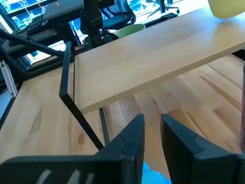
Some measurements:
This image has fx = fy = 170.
Query: What forward distance along the tool axis separates the fingertips from the board at pixel (176, 48)? A rough figure will do. Say it as you would aloud.
Result: One hundred ninety-six millimetres
Query: What is the up/down distance the TCP must travel in the tool frame to align with the board at pixel (176, 48)? A rough figure will do. Say it as you would aloud.
Result: Twenty-six millimetres up
Query: What's the planar correction from the current tool axis to the mug at pixel (231, 7)? A rough figure will do. Say it as you would aloud.
Result: One hundred forty millimetres to the right; ninety millimetres up
Query: Relative to where the hand is now, is the board at pixel (176, 48) left or right?
Result: Right
Query: how much further forward from fingertips to the mug at pixel (231, 7)
A rough figure will do. Say it as you would aloud.
Result: Two hundred two millimetres
